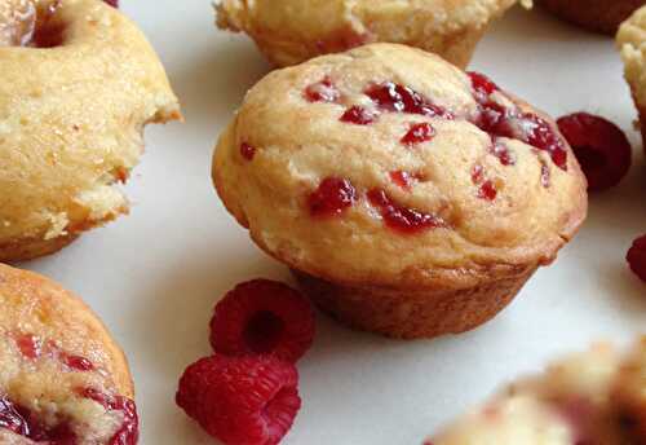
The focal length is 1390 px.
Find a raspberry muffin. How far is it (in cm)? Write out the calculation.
Pixel: (399, 186)
Endpoints: (221, 140), (573, 233)
Apparent size = sqrt((573 - 221)**2 + (233 - 140)**2) = 364 px
True size ~ 7.1 cm
Distance from the camera = focal length * true size / apparent size = 1390 * 7.1 / 364 = 27.1 cm
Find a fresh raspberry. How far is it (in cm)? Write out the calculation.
Pixel: (262, 321)
Endpoints: (211, 321), (313, 322)
Apparent size = sqrt((313 - 211)**2 + (322 - 321)**2) = 102 px
True size ~ 2.0 cm
Distance from the camera = focal length * true size / apparent size = 1390 * 2.0 / 102 = 27.3 cm
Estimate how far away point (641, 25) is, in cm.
32.6
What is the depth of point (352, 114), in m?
0.28
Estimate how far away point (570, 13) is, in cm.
36.8
